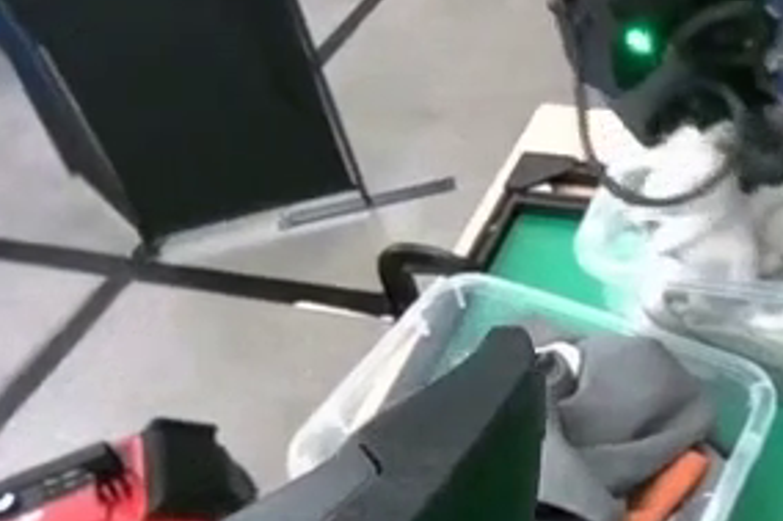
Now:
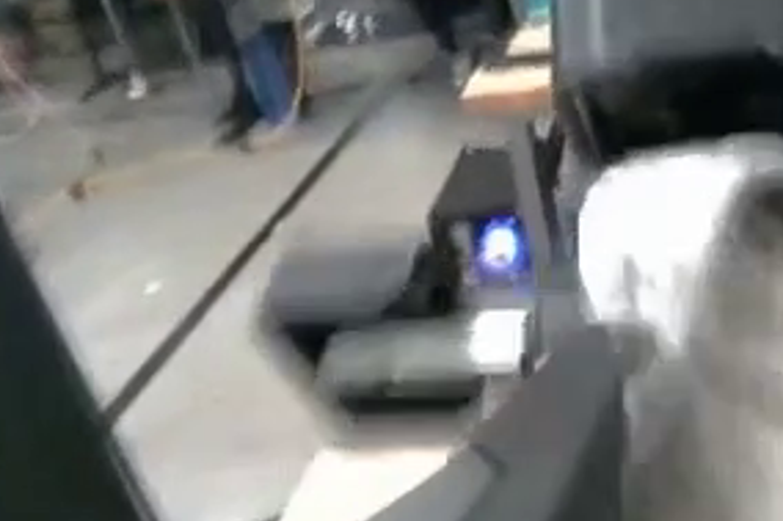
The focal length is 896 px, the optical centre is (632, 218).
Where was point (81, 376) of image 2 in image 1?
[304, 24]
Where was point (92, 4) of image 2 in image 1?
out of view
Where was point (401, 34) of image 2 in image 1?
out of view
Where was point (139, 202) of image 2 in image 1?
out of view
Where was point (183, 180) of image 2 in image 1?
out of view
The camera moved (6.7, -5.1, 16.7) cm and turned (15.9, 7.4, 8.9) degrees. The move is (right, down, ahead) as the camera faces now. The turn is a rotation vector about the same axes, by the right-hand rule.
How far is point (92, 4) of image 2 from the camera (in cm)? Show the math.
Match in image 1: out of view, so can't triangulate
Depth by eye ≈ 461.0 cm
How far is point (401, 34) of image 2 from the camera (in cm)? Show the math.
Match in image 1: out of view, so can't triangulate
Depth by eye ≈ 444.3 cm
